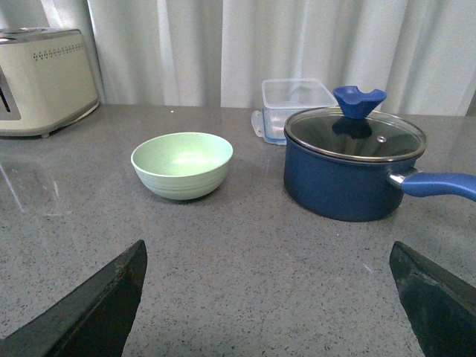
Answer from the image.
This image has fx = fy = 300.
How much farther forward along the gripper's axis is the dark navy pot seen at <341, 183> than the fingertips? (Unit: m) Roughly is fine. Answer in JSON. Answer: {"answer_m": 0.20}
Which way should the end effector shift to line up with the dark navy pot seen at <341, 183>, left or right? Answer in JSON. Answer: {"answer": "right"}
